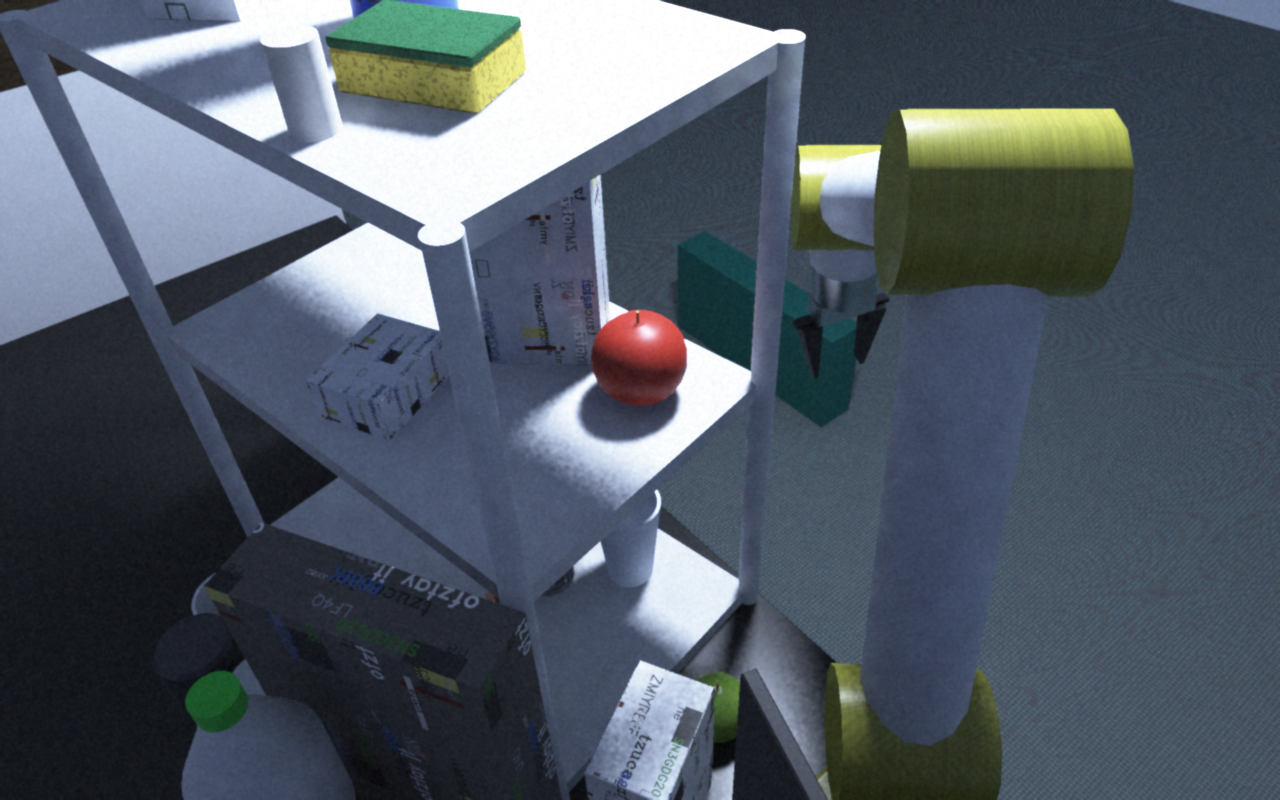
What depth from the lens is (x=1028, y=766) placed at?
5.628 ft

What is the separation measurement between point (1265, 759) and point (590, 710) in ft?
4.928

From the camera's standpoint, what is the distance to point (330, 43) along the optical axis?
1.686ft

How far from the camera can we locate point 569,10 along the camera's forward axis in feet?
2.022

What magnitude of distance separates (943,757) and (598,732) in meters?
0.329

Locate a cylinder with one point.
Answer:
(302, 83)

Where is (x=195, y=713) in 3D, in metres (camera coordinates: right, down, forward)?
(-0.250, 0.176, 0.533)

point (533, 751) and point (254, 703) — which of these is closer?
point (254, 703)

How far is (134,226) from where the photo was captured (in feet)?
4.380

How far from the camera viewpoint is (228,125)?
510 millimetres

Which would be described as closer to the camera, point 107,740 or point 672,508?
point 107,740

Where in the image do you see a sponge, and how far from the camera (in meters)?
(428, 55), 0.495 meters

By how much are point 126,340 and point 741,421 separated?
1471mm

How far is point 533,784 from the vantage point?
683mm

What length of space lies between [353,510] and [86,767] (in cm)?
33.3

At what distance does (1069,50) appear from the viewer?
4.002 meters

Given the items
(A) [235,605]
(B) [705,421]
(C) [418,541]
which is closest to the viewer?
(A) [235,605]

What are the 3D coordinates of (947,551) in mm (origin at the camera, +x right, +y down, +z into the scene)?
(174, 86, 537)

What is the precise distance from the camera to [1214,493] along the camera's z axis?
7.138 ft
